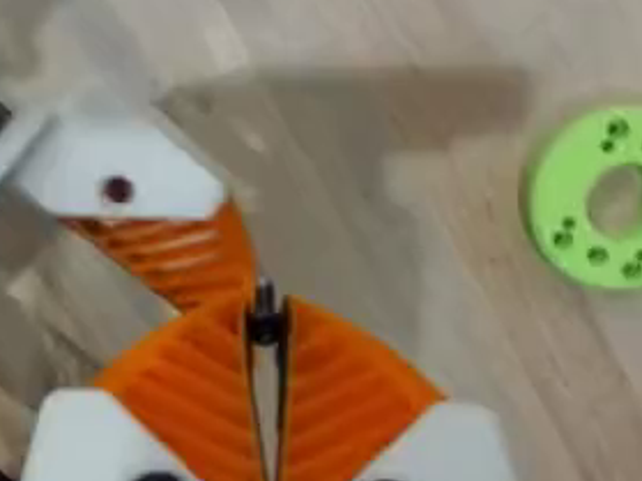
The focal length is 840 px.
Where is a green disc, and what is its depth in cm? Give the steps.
Pixel: (613, 139)
Opposite edges: (620, 107), (620, 288)
Size in pixels = 288 - 107 = 181 px
True size ~ 8.7 cm
Distance from the camera = focal length * true size / size in pixels = 840 * 8.7 / 181 = 40.4 cm
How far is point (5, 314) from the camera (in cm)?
44.1
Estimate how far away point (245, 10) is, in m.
0.408
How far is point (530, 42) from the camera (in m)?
0.409
